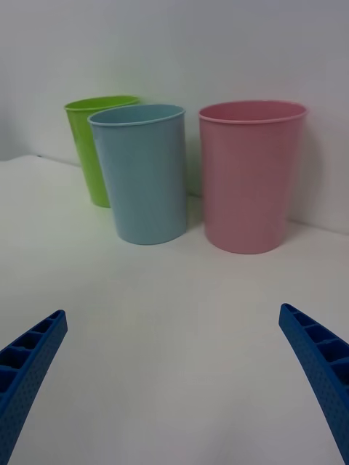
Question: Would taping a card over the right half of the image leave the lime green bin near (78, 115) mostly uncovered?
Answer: yes

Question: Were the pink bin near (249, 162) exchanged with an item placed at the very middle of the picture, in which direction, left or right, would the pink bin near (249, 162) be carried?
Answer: left

